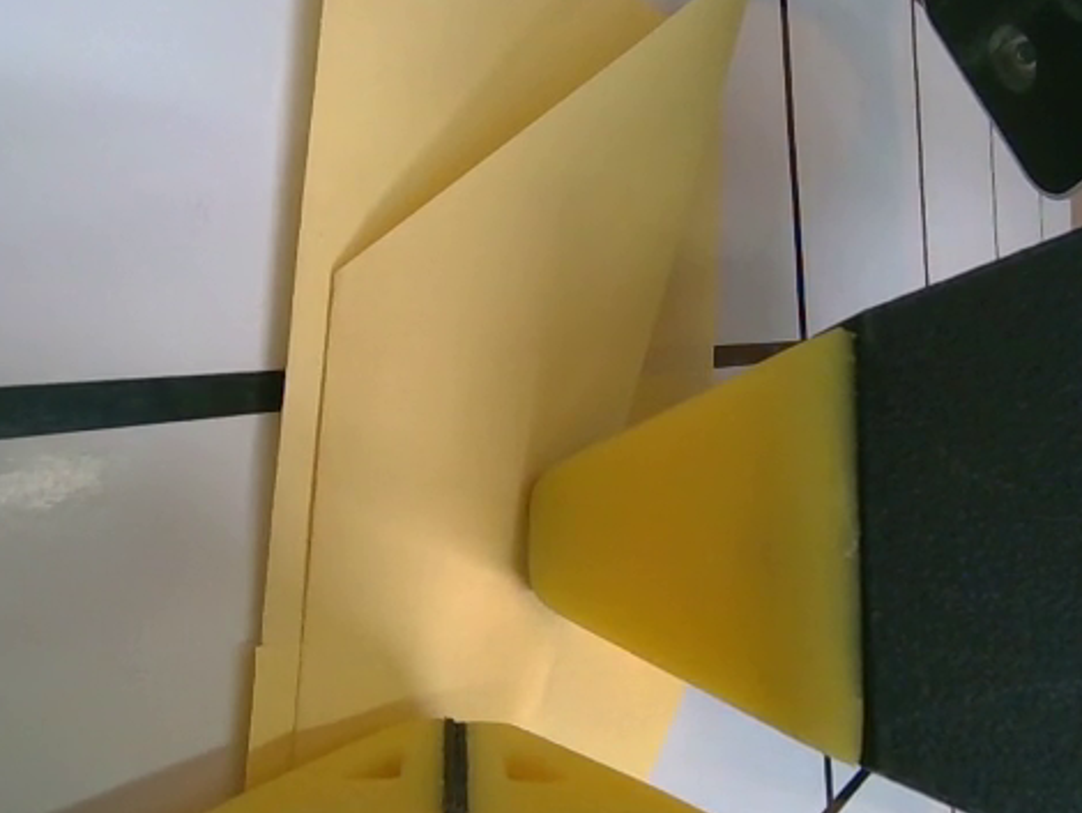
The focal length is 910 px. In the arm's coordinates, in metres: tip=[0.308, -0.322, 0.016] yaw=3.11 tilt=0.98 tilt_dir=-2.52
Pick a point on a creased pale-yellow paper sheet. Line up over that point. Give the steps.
Creased pale-yellow paper sheet: at (509, 229)
Spot straight below the gripper: (397, 753)
Gap right in the image ≈ 0.016 m
Gap up in the image ≈ 0.062 m
Image right, in the arm's axes = (cos(yaw), sin(yaw)) = (cos(3.11), sin(3.11)) = (-1.000, 0.032)
Image up, in the arm's axes = (-sin(yaw), cos(yaw)) = (-0.032, -1.000)
Move = gap right * image right + gap up * image up = 0.016 * (-1.000, 0.032) + 0.062 * (-0.032, -1.000) = (-0.018, -0.061) m
Goal = tip + move = (0.308, -0.322) + (-0.018, -0.061) = (0.290, -0.383) m
Distance to move = sqrt((-0.018)^2 + (-0.061)^2) = 0.064 m
Lined up already (within 0.02 m)? 0.064 >= 0.02, so no
